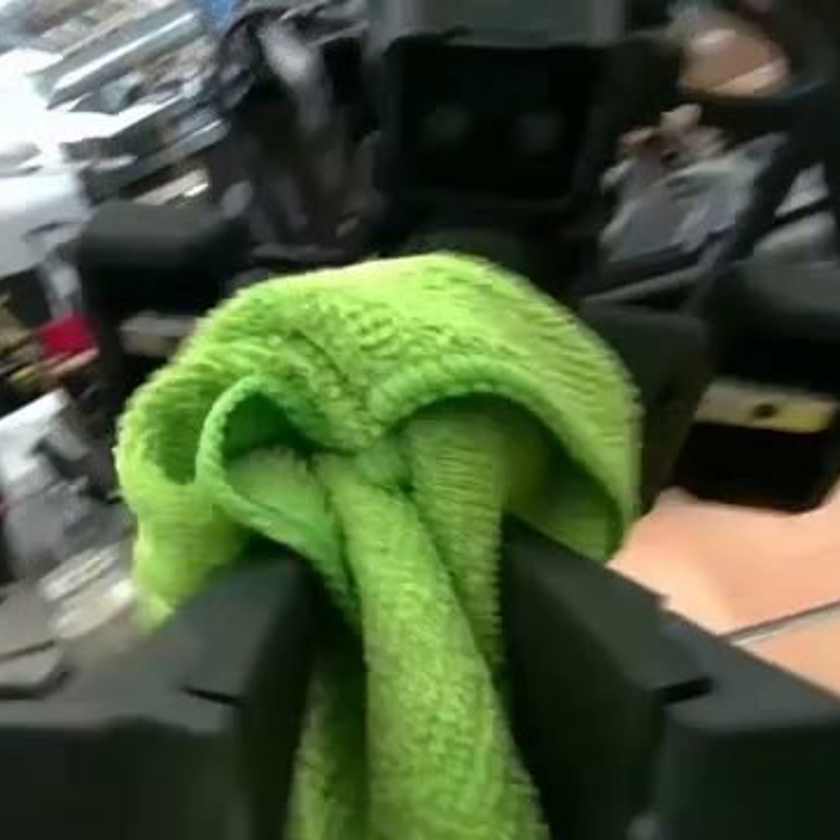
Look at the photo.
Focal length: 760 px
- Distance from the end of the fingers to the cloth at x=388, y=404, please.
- Approx. 31 mm
